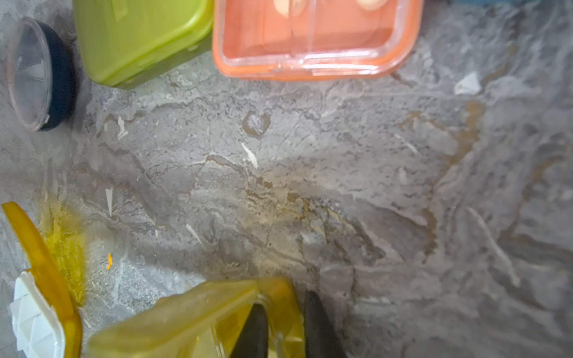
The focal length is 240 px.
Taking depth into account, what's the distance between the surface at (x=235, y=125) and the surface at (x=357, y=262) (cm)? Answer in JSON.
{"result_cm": 7.6}
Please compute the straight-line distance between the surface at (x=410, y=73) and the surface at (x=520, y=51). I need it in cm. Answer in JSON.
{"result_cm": 2.7}
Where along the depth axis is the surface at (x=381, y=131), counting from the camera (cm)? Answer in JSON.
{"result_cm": 8.1}
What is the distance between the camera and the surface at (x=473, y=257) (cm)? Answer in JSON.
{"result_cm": 7.2}
